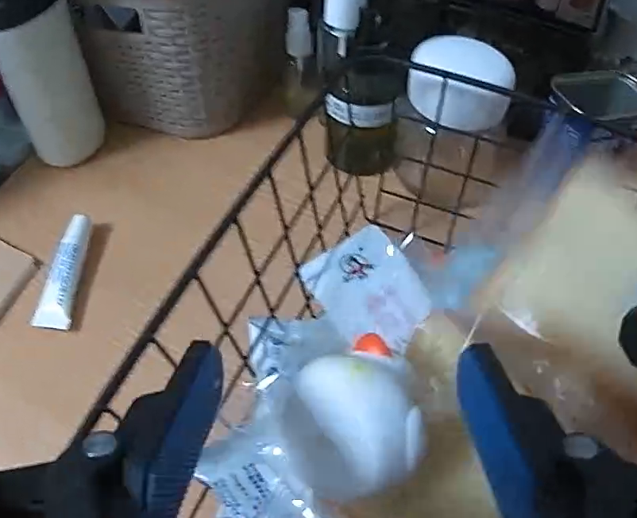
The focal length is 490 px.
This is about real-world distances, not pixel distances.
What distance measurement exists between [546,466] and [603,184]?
0.384 ft

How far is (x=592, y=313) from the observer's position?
13.0 centimetres

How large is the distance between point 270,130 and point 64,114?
171 mm

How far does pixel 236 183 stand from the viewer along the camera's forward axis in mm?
359

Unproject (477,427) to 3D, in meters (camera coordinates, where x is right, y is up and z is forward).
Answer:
(0.033, -0.036, 0.096)

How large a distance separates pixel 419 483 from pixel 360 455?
24mm

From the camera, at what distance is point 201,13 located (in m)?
0.288

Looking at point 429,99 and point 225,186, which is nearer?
point 429,99

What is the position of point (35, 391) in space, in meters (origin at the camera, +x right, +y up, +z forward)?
(-0.172, -0.084, 0.254)

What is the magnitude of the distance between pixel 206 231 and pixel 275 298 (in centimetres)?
7.2

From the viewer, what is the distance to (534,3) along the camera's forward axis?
29.9 centimetres

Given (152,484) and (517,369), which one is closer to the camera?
(152,484)

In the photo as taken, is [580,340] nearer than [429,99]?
Yes

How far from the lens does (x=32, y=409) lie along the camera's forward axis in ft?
0.810

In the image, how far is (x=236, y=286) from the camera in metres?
0.305

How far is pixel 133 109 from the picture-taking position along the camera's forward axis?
1.246 feet

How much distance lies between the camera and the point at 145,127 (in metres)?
0.399

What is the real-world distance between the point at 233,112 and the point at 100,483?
34.6cm

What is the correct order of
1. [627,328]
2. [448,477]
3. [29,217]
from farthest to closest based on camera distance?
1. [29,217]
2. [448,477]
3. [627,328]

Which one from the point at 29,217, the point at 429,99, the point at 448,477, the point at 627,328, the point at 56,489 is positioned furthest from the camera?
the point at 29,217

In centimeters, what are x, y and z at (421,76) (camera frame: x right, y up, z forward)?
(6.2, 10.9, 27.4)

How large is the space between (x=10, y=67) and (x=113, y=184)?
4.92 inches

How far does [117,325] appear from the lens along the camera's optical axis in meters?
0.285
